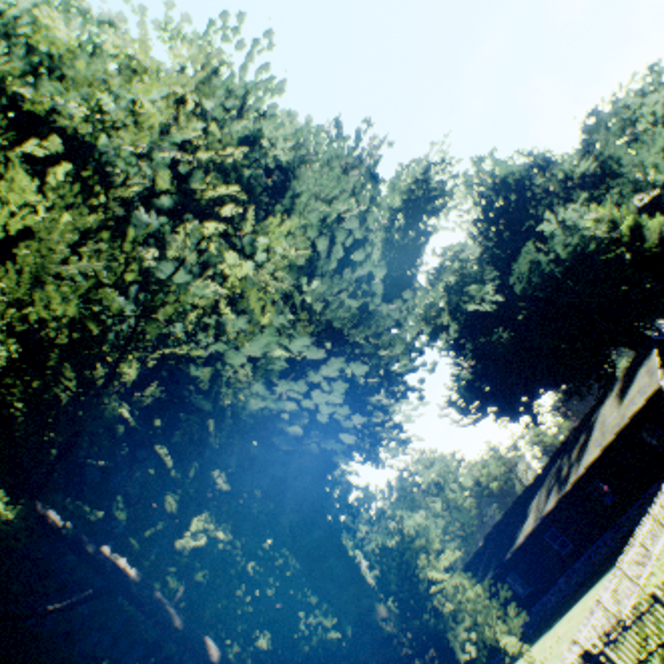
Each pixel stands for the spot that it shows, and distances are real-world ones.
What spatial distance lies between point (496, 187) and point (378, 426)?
143ft

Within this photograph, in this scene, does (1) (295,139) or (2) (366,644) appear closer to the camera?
(2) (366,644)

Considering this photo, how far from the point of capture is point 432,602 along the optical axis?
71.1 feet

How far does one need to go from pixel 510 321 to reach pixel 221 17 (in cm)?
3245

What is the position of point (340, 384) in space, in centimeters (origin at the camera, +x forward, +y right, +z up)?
(1649, 26, -134)

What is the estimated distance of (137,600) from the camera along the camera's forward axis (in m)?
11.5

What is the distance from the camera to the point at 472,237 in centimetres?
5754

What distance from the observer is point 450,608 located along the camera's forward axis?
2128 centimetres

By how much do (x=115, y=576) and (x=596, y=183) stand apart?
2434 inches

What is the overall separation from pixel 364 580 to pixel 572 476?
18.3 metres

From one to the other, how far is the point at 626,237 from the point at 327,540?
30.2 metres

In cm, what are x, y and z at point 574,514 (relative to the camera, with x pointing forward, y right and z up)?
(4028, 1567, -1171)

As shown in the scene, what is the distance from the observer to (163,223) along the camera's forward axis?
20.8 m

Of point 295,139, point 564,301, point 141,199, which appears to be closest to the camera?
point 141,199

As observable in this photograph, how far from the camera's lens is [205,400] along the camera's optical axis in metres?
16.8

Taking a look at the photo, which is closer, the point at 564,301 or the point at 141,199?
the point at 141,199

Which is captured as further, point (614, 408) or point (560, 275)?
point (560, 275)

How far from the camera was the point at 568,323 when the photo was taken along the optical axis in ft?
166

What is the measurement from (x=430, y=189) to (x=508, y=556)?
24821mm

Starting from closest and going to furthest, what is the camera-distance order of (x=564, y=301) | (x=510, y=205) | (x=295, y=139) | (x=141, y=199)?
(x=141, y=199) < (x=295, y=139) < (x=564, y=301) < (x=510, y=205)

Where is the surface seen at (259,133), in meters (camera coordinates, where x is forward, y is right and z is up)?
(26.49, -2.86, 8.11)

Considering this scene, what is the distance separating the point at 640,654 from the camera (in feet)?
54.4

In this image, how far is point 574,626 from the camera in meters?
30.8
